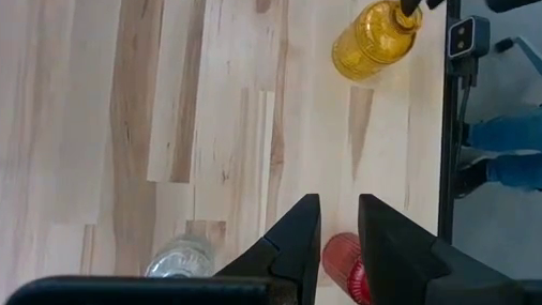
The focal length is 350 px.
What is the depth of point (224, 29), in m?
0.403
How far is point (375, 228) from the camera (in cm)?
8.4
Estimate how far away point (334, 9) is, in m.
0.438
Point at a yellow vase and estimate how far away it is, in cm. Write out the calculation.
Location: (374, 41)
Endpoints: (357, 18), (398, 59)
Span in the image = √((398 − 357)² + (59 − 18)²) = 58 px
Real span ≈ 6.1 cm
Distance from the camera = focal length × real span / span in the image = 350 × 6.1 / 58 = 36.8 cm
